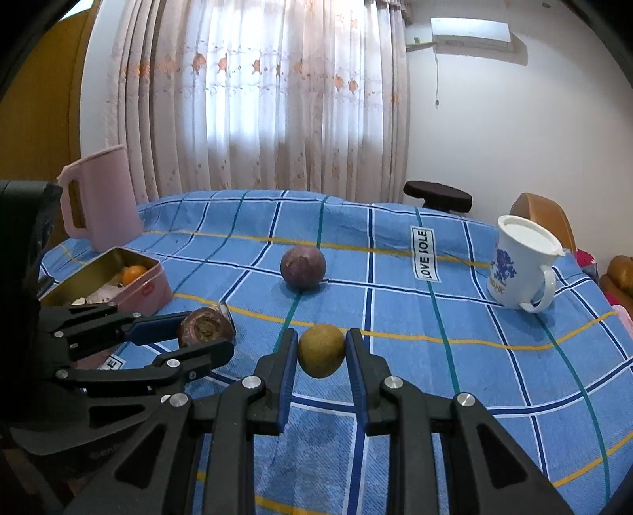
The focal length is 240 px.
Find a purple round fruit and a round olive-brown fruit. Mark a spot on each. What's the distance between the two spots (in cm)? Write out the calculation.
Purple round fruit: at (302, 263), depth ≈ 25.3 cm
Round olive-brown fruit: at (321, 344), depth ≈ 11.8 cm
Gap in the image plane ≈ 4.9 cm
Depth gap = 25.3 - 11.8 = 13.5 cm
Total distance = √(gap in the image plane² + depth gap²) = √(4.9² + 13.5²) = 14.4 cm
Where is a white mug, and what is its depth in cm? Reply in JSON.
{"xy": [526, 251], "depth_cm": 19.5}
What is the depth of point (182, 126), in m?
0.845
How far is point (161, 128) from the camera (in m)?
0.763
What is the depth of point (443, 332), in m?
0.210
